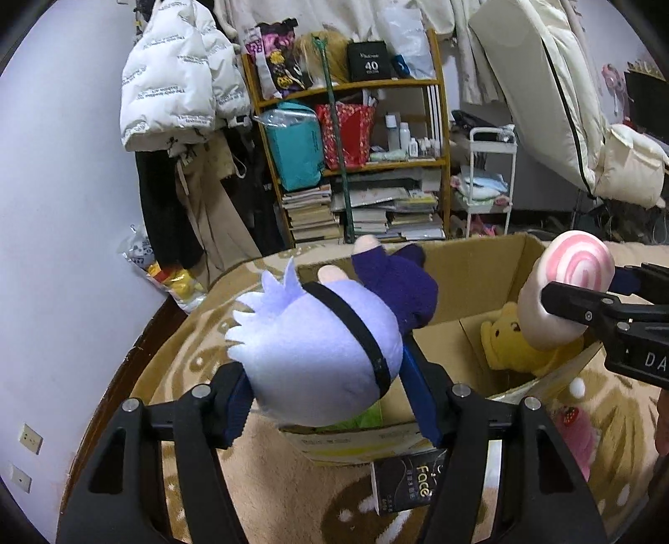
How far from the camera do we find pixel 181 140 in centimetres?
61.9

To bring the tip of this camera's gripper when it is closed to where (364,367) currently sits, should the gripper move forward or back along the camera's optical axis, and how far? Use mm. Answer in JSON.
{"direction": "back", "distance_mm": 47}

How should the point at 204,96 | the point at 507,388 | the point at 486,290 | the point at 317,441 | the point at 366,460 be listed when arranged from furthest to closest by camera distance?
the point at 204,96 → the point at 486,290 → the point at 507,388 → the point at 366,460 → the point at 317,441

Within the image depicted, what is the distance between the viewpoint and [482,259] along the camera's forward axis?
0.220 m

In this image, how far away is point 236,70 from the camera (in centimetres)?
60.3

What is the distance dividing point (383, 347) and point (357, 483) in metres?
0.163

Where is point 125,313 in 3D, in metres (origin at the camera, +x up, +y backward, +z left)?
(-0.163, -0.789, 0.829)

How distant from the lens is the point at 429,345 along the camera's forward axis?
252mm

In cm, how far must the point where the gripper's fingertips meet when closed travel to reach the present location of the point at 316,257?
32.4

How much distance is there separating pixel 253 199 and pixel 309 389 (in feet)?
3.441

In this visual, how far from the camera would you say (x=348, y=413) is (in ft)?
0.294

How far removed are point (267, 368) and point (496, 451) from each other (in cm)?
17.4

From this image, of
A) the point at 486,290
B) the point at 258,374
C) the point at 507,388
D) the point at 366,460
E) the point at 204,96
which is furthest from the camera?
the point at 204,96

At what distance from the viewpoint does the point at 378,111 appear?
2.937ft

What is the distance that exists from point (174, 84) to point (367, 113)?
2.095ft

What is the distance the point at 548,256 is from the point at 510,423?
11.0cm

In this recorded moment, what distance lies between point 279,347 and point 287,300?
17 mm

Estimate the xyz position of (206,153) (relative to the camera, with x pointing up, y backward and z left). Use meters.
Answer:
(0.439, -0.795, 0.456)

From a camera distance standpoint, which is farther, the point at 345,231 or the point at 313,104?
the point at 345,231

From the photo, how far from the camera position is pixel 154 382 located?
307 mm

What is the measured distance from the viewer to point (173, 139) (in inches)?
22.92

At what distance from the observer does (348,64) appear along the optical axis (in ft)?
2.294

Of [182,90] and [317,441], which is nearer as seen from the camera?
[317,441]

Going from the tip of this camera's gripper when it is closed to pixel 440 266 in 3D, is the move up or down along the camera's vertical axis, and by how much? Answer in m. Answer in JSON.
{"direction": "up", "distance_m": 0.041}

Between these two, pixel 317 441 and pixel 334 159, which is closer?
pixel 317 441

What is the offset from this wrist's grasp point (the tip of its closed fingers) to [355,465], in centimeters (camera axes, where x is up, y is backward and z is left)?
(-12.7, -4.2, -2.1)

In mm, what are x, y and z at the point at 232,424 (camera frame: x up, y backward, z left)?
(-47, -66, 31)
